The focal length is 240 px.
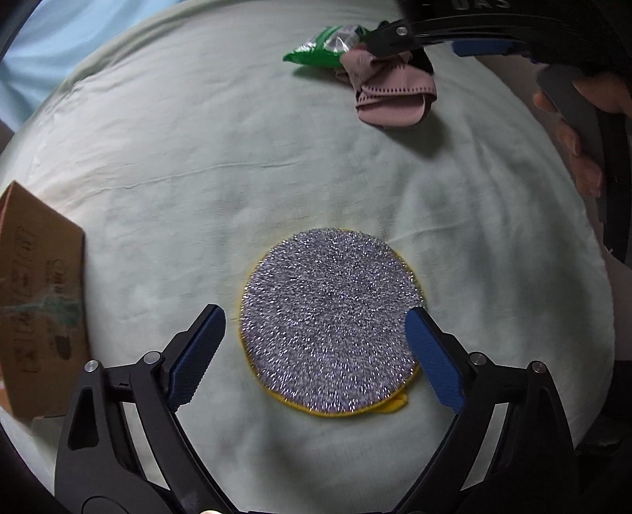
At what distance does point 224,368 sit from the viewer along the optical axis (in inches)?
4.47

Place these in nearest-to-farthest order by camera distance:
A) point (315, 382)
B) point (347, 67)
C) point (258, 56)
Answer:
point (315, 382) < point (347, 67) < point (258, 56)

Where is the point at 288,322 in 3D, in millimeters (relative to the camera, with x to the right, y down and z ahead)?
(-13, 39, 117)

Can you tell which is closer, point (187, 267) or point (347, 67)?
point (187, 267)

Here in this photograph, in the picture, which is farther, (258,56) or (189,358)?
(258,56)

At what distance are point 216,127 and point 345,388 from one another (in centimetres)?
20.1

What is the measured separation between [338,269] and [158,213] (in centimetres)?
12.7

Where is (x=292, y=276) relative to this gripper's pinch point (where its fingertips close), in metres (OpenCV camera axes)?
(-0.012, -0.019, -0.006)

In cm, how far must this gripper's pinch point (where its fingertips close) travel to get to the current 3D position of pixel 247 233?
5.8

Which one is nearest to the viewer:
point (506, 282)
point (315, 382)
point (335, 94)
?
point (315, 382)

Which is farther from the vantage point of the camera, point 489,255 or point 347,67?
point 347,67

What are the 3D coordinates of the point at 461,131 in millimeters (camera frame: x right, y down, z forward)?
(130, -100, 170)

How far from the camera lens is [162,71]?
8.23 inches

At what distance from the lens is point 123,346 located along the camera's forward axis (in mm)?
112

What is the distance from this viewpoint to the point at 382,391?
0.104 metres

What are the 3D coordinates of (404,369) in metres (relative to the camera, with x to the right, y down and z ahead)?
(0.046, 0.065, 0.108)

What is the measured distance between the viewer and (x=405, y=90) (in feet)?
0.463

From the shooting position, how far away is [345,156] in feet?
0.516

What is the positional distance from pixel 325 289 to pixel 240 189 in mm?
83

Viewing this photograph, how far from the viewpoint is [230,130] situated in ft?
0.544

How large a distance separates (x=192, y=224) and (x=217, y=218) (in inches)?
0.70

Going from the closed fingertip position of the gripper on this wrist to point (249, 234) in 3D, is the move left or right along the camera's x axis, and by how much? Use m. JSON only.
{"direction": "left", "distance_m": 0.038}

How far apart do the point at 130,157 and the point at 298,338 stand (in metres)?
0.205

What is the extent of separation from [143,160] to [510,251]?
29.8 centimetres

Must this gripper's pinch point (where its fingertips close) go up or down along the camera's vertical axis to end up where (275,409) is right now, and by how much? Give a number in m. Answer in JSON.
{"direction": "down", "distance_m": 0.053}

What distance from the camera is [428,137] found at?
6.52 inches

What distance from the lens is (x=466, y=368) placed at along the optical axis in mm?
63
